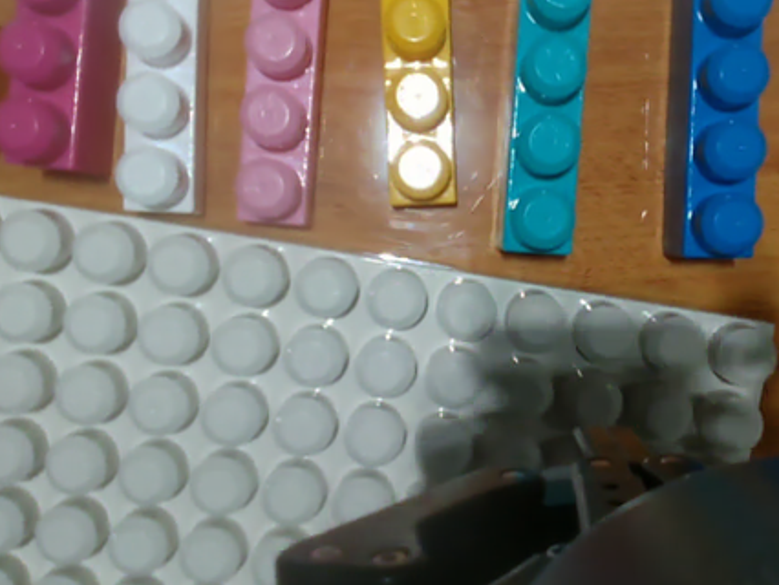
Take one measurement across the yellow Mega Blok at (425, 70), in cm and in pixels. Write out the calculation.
Actual span ~ 3.0 cm
Edges: (385, 72), (451, 69)
Span in the image = sqrt((451 - 385)**2 + (72 - 69)**2) = 66 px
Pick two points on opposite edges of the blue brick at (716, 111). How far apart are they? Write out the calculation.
Actual span ~ 4.2 cm
Edges: (667, 109), (757, 113)
Span in the image = sqrt((757 - 667)**2 + (113 - 109)**2) = 90 px
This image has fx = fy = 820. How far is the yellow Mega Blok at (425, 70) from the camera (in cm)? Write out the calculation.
Distance from the camera = focal length * actual span / span in the image = 820 * 3.0 / 66 = 37.3 cm
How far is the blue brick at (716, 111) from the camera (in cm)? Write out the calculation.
Distance from the camera = focal length * actual span / span in the image = 820 * 4.2 / 90 = 38.3 cm
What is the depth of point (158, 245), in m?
0.36
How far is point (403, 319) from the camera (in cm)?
36.7
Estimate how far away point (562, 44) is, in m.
0.34
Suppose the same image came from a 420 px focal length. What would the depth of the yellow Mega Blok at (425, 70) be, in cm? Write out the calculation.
Distance from the camera = focal length * actual span / span in the image = 420 * 3.0 / 66 = 19.1 cm
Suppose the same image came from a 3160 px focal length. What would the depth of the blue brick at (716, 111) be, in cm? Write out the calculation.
Distance from the camera = focal length * actual span / span in the image = 3160 * 4.2 / 90 = 147.5 cm
